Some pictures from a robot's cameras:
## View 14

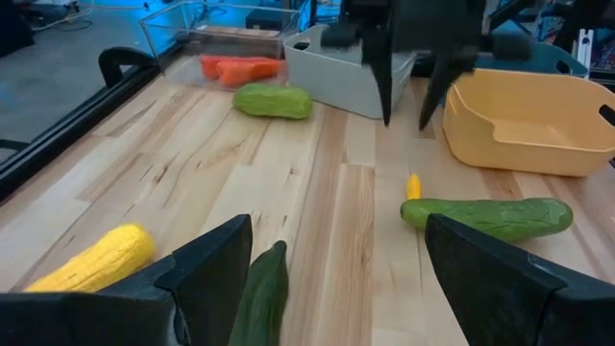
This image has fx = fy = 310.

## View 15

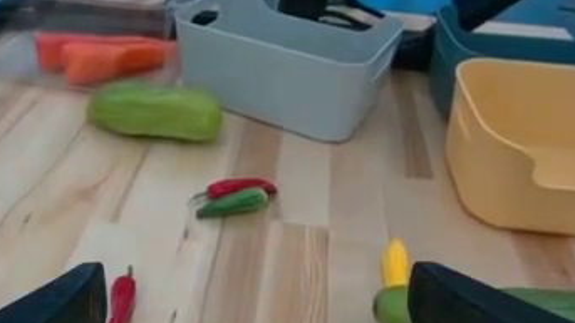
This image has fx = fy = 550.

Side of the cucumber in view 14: right.
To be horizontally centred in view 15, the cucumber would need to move right.
